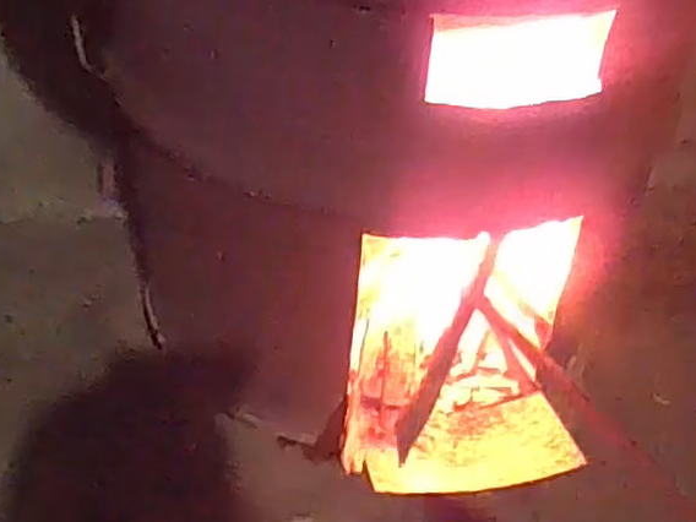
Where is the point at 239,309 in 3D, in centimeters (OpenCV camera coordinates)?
(-14.9, 6.7, 109.0)

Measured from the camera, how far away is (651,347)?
4.398ft

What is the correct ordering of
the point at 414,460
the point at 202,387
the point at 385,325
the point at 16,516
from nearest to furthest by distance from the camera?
the point at 414,460, the point at 385,325, the point at 16,516, the point at 202,387

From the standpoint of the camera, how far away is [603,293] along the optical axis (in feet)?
4.45

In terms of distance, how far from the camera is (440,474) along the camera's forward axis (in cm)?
67.5

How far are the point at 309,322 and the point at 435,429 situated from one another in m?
0.39

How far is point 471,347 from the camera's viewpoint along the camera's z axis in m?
0.81

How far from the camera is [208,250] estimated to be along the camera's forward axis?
112.1 cm

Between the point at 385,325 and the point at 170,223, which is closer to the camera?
the point at 385,325

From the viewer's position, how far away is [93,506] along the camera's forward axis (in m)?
0.98

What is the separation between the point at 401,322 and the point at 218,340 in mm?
369

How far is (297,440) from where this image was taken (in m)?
1.04

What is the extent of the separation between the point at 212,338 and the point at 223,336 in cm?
1.6

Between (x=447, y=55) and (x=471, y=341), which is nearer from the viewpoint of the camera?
(x=447, y=55)

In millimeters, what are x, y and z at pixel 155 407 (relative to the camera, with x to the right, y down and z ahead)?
(-254, 194, 1052)

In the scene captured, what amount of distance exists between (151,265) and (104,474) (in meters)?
0.29

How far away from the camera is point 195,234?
113.4cm

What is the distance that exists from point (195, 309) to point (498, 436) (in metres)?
0.53

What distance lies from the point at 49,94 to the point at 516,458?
3.134 feet

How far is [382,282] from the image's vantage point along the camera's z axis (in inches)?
32.39

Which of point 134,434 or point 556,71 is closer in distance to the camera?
point 556,71

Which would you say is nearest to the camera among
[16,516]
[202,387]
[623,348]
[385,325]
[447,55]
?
[447,55]

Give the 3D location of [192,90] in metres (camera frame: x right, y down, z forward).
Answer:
(-0.220, -0.243, 1.131)
